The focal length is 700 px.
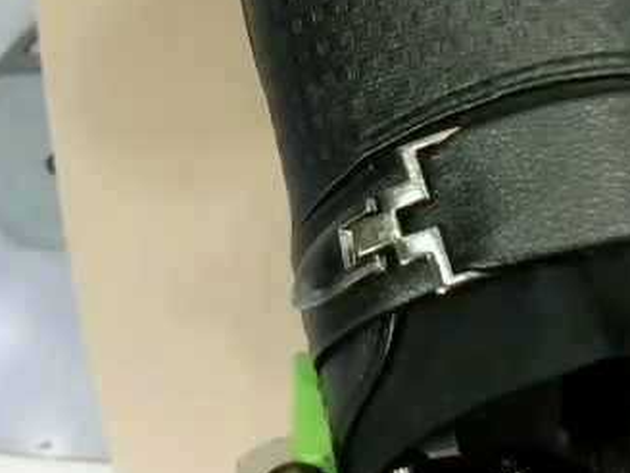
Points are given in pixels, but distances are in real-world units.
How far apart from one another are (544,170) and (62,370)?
1708 millimetres

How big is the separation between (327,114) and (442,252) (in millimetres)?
33

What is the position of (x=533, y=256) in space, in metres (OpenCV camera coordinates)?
(0.029, 0.003, 0.089)

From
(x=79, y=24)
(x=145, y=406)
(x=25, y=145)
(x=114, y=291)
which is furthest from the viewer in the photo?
(x=25, y=145)

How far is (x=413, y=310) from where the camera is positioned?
0.329 feet

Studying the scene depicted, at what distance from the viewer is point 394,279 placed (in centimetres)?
10.1

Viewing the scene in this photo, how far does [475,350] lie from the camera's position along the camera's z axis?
0.313 feet

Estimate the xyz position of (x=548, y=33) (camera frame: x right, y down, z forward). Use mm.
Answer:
(34, -28, 93)

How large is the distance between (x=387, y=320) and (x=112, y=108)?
312 millimetres

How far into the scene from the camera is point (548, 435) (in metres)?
0.129

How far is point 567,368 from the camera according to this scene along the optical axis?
91 millimetres

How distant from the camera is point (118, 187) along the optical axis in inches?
15.70

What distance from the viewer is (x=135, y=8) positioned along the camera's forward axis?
0.353 meters

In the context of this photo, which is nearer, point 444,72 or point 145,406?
point 444,72

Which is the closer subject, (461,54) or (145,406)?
(461,54)

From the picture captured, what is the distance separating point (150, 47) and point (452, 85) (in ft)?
0.976

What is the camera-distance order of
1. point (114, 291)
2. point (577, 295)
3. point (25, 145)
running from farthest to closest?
point (25, 145) > point (114, 291) > point (577, 295)

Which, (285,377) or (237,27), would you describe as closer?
(237,27)

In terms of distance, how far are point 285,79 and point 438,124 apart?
0.036 m

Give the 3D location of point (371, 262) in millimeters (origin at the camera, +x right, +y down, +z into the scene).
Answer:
(8, 4, 104)

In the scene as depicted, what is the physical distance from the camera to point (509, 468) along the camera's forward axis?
0.339 feet

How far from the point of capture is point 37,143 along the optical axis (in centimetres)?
88.7

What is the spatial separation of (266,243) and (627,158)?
33.7cm
